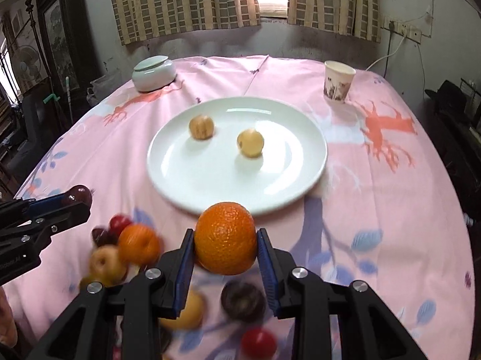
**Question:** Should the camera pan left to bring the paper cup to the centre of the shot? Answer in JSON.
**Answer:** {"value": "no"}

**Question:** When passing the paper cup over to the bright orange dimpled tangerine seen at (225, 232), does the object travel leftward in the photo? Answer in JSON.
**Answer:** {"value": "yes"}

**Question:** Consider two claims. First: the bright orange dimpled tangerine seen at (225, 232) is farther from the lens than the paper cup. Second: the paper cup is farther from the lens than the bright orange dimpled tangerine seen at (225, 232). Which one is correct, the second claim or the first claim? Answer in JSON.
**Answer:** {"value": "the second claim"}

